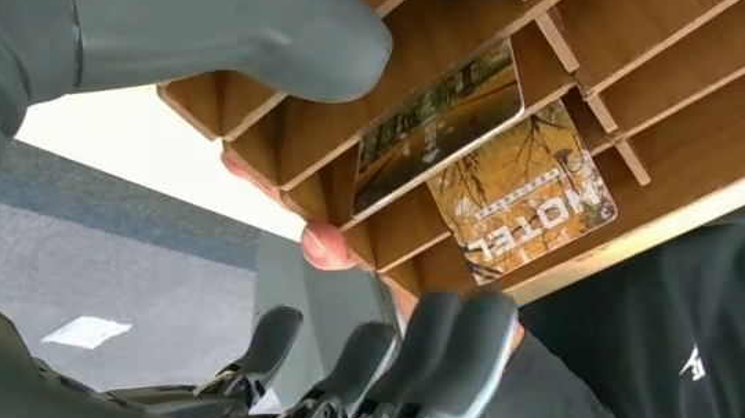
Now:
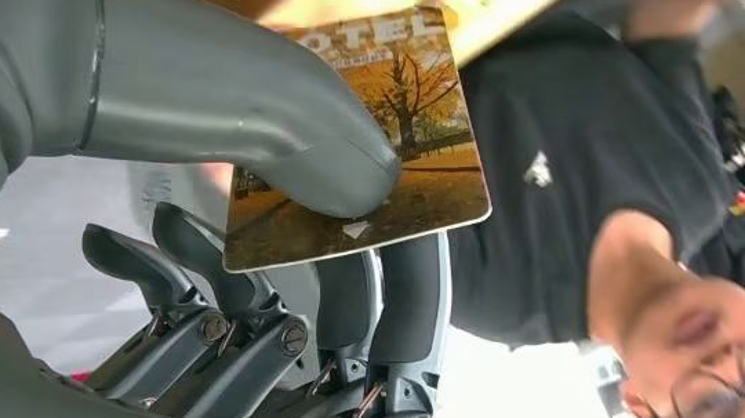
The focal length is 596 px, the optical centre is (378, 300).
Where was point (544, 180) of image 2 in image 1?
[699, 374]
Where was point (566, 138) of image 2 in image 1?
[716, 330]
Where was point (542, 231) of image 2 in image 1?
out of view
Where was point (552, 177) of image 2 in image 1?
[705, 370]
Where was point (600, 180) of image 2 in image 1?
out of view
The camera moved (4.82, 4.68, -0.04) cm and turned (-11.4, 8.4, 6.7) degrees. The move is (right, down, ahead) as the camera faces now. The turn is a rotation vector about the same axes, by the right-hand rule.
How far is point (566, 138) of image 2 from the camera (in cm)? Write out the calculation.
Same point in image 1: (716, 330)
Lens distortion: small
With the camera's turn undone = (716, 330) rotated by (11.4, -8.4, -6.7) degrees = (607, 180)
Disparity in y = 180 - 138 = 42 px
Pixels from centre = 180 - 300 = -120 px
Depth = (focal length · move down - pixels from centre · move ahead) / disparity = (596 · 4.68 - (-120) · (-0.04)) / 42 = (2789.28 - 4.8) / 42 = 2784.48 / 42 = 66.3 cm
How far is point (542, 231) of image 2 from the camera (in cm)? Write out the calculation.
Same point in image 1: out of view, so can't triangulate
Estimated depth ≈ 64.9 cm
